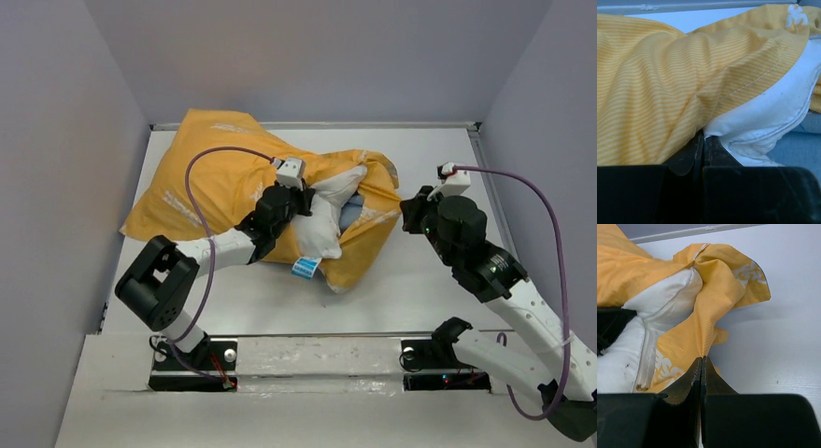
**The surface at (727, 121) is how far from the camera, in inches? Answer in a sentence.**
The distance from the camera to the surface at (727, 121) is 5.1 inches.

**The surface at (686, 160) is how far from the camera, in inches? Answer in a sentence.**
The distance from the camera to the surface at (686, 160) is 3.5 inches.

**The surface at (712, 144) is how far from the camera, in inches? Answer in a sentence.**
The distance from the camera to the surface at (712, 144) is 4.4 inches.

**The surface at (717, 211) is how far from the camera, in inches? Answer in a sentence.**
The distance from the camera to the surface at (717, 211) is 1.2 inches.

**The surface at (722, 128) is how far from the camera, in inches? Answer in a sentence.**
The distance from the camera to the surface at (722, 128) is 5.0 inches.

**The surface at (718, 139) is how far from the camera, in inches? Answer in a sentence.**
The distance from the camera to the surface at (718, 139) is 4.9 inches.

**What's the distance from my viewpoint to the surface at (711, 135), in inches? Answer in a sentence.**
The estimated depth of the surface at (711, 135) from the camera is 5.1 inches.

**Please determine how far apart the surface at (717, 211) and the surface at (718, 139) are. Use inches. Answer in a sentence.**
From the surface at (717, 211) to the surface at (718, 139) it is 3.7 inches.

